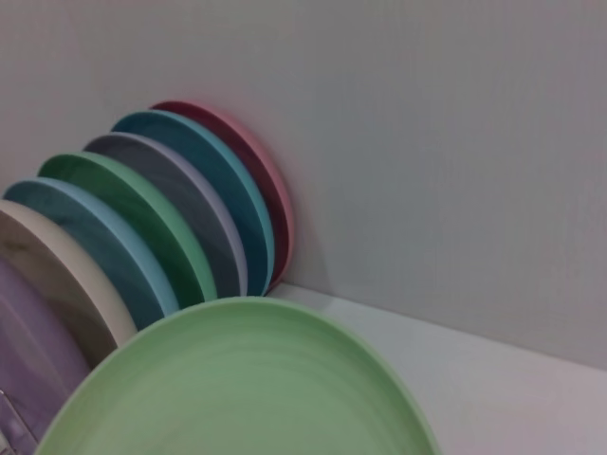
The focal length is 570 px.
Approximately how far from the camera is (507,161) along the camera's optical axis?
364 mm

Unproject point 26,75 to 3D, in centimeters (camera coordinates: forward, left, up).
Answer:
(60.2, 29.5, 16.0)

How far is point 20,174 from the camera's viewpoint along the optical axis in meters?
0.737

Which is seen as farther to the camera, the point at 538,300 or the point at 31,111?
the point at 31,111

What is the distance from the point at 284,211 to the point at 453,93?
0.537 ft

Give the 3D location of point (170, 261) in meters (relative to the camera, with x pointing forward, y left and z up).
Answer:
(0.386, 0.094, -0.022)

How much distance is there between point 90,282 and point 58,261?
0.070 feet

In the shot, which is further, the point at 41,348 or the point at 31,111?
the point at 31,111

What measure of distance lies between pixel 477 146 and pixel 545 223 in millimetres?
67

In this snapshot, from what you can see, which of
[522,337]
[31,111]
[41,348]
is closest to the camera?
[41,348]

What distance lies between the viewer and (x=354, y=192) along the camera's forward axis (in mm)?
447

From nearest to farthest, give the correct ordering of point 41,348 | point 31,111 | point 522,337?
point 41,348, point 522,337, point 31,111

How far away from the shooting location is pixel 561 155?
34.3 centimetres

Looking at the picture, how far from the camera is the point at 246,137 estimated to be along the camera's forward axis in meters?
0.452

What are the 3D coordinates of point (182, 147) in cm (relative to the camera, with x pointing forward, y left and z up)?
(43.9, 9.7, 6.2)

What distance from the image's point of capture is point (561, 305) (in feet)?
1.317

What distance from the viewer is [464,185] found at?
1.281 feet

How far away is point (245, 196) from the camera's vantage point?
0.427 meters

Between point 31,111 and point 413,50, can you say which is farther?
point 31,111

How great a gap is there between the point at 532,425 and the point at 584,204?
15.0 cm

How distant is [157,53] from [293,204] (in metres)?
0.168

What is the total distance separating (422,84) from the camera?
367mm

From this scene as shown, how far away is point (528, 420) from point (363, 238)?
0.582ft
